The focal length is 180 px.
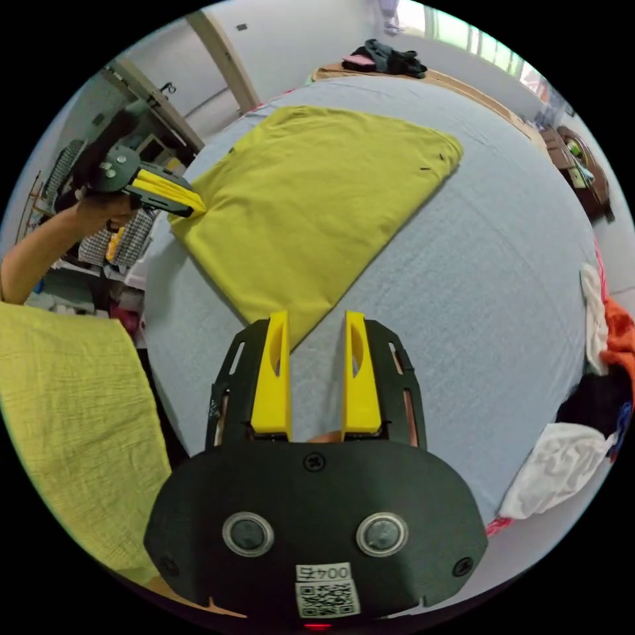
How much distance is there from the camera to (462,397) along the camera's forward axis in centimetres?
22.3

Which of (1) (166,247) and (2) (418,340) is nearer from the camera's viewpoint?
(2) (418,340)

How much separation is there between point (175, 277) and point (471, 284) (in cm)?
57.9

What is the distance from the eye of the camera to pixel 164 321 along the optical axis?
0.338 metres

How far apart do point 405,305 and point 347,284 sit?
92 millimetres

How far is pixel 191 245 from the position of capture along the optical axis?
30.0 centimetres

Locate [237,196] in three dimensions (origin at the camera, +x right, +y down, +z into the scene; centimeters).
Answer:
(-15.1, -24.2, 29.0)

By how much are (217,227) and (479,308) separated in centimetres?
47.8

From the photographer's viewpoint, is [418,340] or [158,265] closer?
[418,340]

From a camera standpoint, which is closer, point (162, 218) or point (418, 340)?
point (418, 340)

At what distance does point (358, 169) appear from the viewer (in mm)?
259

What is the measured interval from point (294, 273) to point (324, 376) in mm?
158

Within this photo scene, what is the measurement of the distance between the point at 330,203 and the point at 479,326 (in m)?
0.311

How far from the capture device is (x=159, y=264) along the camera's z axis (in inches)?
14.05

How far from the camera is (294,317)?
10.38 inches

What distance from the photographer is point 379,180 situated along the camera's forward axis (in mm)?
250

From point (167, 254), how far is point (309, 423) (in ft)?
1.615

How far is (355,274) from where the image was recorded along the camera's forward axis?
25.7 centimetres

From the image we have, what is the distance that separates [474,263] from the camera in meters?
0.232

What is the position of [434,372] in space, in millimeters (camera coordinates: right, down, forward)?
(177, 74, 236)

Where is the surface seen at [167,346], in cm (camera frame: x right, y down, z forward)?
(-33.1, 5.5, 33.2)
